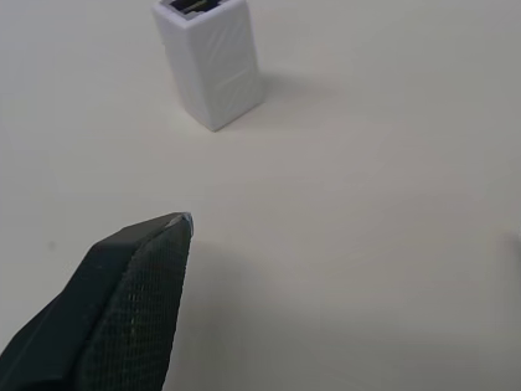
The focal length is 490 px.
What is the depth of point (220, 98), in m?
0.135
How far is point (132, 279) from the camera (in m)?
0.070
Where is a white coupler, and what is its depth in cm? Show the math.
Position in the image: (212, 57)
Edge pixels: (171, 68), (253, 41)
Size in pixels = √((253 − 171)² + (68 − 41)²) = 86 px
Real size ≈ 2.4 cm
Distance from the camera = focal length × real size / size in pixels = 490 × 2.4 / 86 = 13.7 cm
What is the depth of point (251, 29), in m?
0.128
